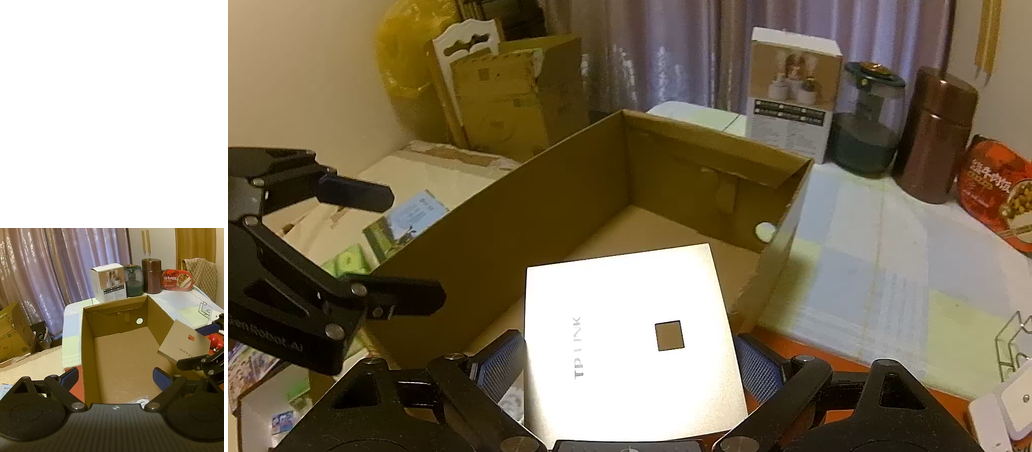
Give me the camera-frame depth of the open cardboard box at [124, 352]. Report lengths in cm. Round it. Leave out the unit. 39
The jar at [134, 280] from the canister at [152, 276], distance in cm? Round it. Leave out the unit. 11
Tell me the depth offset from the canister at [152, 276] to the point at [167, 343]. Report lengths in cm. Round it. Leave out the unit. -41
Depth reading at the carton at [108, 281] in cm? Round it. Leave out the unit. 54
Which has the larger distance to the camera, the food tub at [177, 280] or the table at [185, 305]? food tub
